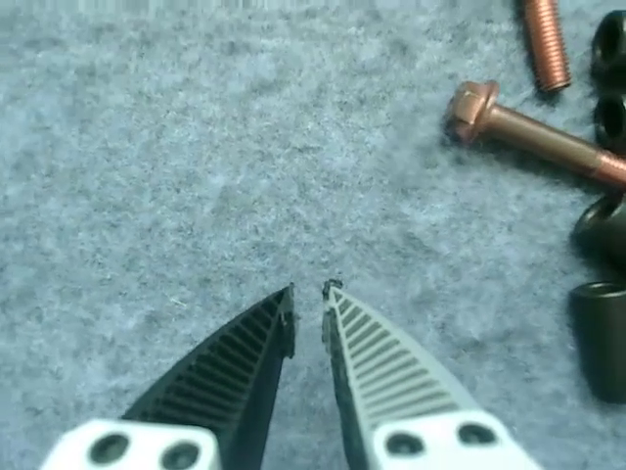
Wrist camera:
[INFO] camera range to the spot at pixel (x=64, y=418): 16 cm
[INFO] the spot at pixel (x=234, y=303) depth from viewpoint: 15 cm
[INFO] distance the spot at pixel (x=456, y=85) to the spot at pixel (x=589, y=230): 6 cm
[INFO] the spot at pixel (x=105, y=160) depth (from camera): 16 cm
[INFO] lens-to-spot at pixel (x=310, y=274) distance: 15 cm
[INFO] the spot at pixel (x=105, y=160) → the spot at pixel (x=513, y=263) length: 15 cm
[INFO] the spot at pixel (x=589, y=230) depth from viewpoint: 14 cm
